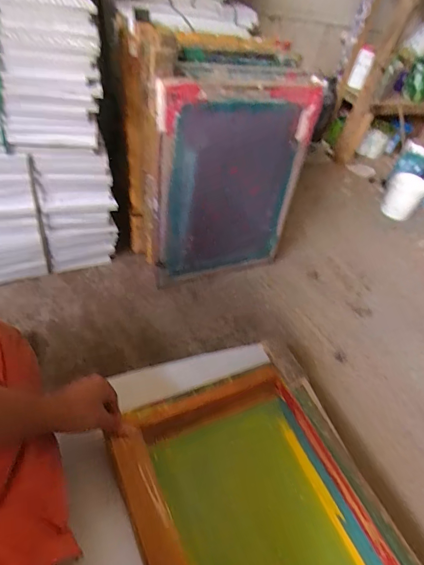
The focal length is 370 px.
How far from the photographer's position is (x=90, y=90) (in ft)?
2.042

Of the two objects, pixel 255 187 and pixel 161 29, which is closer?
pixel 161 29

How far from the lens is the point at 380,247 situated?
3.702 feet

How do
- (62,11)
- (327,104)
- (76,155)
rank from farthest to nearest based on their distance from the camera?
(327,104)
(76,155)
(62,11)

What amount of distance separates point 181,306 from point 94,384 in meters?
0.330

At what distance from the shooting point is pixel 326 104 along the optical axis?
1.359m

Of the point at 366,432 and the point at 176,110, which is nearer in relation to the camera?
the point at 176,110

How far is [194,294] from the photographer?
0.867 metres

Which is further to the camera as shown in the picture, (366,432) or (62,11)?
(366,432)

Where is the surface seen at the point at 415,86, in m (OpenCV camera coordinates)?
(0.705, -0.678, 1.284)

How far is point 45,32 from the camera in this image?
0.547 metres

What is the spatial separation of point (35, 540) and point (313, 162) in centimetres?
138.4

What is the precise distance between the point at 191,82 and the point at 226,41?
8.91 inches

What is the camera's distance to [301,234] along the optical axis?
1.054 metres

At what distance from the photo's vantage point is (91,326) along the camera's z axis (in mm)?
785

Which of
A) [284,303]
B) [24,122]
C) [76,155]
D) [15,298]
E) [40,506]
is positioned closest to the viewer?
[40,506]

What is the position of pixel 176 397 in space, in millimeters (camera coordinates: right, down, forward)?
(-59, 194, 622)

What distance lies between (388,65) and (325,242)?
0.637m

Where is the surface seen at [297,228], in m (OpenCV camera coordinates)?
(0.246, -0.153, 1.058)

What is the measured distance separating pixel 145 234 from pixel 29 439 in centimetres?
54.8

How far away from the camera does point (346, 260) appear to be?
1.052 meters

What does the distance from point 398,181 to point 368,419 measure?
792 mm

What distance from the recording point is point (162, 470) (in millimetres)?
566
